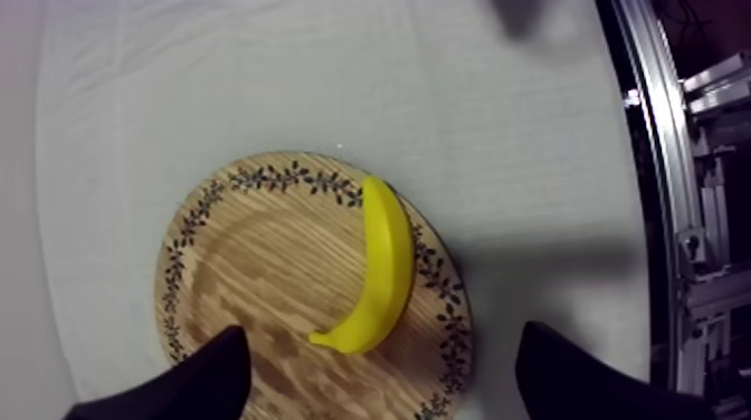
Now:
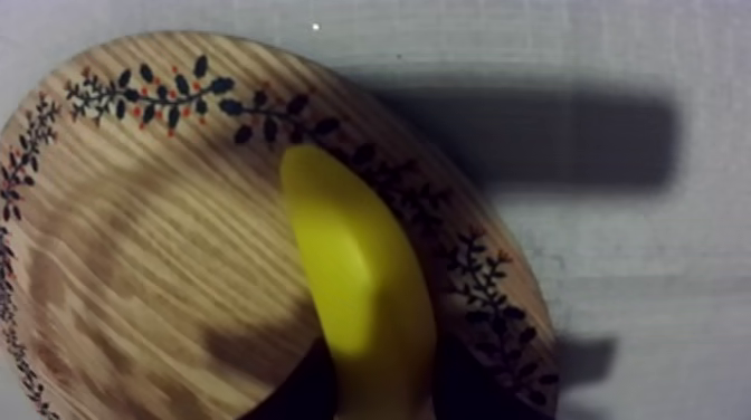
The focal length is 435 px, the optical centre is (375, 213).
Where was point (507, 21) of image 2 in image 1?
[390, 112]
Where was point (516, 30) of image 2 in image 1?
[393, 114]
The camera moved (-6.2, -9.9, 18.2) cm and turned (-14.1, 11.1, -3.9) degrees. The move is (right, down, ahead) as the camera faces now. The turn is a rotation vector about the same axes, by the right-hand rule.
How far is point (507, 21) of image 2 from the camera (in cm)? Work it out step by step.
Match in image 1: (390, 112)
Lens distortion: too large to triangulate
Depth ≈ 7.8 cm
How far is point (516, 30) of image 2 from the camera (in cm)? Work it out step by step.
Match in image 1: (393, 114)
Lens distortion: too large to triangulate
Depth ≈ 7.8 cm
